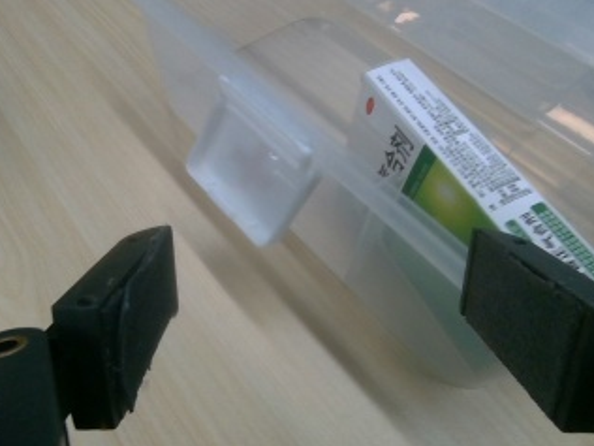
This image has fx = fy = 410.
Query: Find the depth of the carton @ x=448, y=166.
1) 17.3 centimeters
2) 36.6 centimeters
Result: 1
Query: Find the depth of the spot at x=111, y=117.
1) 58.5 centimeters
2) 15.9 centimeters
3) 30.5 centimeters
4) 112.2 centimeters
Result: 3
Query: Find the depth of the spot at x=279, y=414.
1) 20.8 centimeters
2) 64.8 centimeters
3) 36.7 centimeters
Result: 1
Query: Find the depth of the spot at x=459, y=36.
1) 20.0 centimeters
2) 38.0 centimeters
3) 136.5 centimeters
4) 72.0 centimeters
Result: 2
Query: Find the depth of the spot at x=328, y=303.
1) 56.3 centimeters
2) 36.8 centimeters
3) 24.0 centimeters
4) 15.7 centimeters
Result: 3
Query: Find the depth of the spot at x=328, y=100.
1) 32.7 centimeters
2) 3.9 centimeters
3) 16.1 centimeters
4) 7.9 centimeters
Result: 1
